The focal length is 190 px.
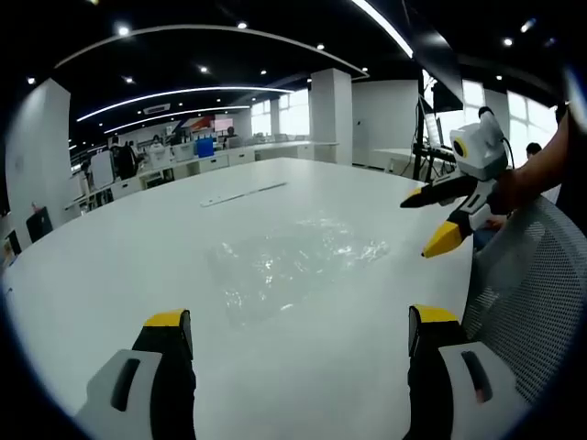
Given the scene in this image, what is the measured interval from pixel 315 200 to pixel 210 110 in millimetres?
5968

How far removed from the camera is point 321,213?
427 millimetres

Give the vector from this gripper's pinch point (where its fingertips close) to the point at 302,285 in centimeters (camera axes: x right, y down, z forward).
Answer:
(0.7, 2.7, 10.4)

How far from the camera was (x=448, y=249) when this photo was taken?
142 mm

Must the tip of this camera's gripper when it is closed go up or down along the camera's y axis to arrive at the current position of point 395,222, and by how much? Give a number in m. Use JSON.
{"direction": "up", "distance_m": 0.049}

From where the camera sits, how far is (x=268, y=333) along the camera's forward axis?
0.545 ft

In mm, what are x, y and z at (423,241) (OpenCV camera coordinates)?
(228, 36, 300)

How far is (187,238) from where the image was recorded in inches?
13.19

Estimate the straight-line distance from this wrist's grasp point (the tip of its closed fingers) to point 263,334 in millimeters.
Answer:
79

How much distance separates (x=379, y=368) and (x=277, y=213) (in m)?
0.365

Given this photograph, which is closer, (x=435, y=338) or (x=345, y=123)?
(x=435, y=338)

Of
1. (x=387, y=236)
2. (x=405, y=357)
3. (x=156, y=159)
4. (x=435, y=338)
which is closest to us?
(x=435, y=338)

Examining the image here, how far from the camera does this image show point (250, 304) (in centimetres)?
20.0

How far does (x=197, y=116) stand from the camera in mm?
4568

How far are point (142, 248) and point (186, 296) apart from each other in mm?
202

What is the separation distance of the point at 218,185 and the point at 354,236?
1.897ft

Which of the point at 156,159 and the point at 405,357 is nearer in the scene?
the point at 405,357

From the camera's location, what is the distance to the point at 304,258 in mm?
278

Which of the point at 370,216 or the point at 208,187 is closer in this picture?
the point at 370,216

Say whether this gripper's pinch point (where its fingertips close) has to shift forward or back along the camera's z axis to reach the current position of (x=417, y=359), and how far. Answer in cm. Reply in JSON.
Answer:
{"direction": "back", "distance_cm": 7.0}

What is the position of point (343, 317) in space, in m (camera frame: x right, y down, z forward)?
(0.047, 0.100, 0.181)

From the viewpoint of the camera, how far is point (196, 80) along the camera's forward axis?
3.275m

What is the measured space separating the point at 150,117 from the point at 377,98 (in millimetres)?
5853

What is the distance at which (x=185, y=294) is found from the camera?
0.206m

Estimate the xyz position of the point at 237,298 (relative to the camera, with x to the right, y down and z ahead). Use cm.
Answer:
(-7.2, 9.0, 20.8)

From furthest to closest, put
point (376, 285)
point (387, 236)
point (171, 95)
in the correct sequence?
point (171, 95), point (387, 236), point (376, 285)

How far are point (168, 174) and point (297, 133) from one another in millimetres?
3252
